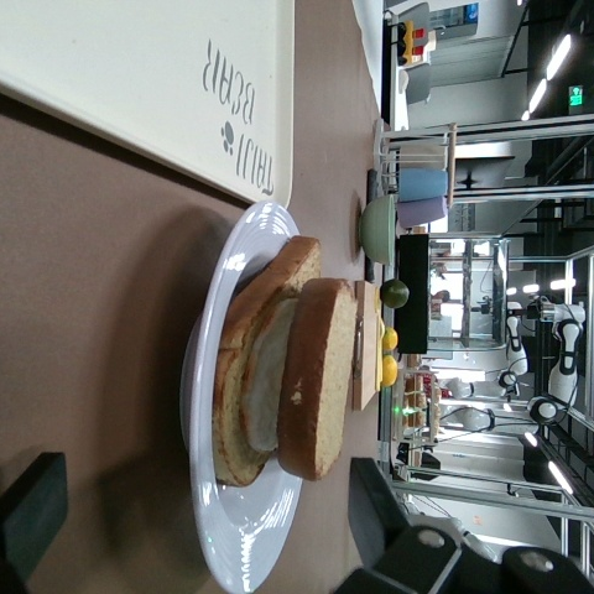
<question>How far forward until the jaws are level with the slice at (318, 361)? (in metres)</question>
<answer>Estimated 0.059 m.</answer>
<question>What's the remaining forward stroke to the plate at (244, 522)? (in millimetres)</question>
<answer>I'd say 94 mm.</answer>
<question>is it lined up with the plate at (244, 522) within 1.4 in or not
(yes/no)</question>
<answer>No</answer>
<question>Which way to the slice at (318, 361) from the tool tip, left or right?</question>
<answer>Right, judging by the image.</answer>
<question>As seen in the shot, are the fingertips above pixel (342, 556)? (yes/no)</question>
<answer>Yes.</answer>
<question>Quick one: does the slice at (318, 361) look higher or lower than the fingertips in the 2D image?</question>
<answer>In the 2D image, the slice at (318, 361) appears higher than the fingertips.</answer>
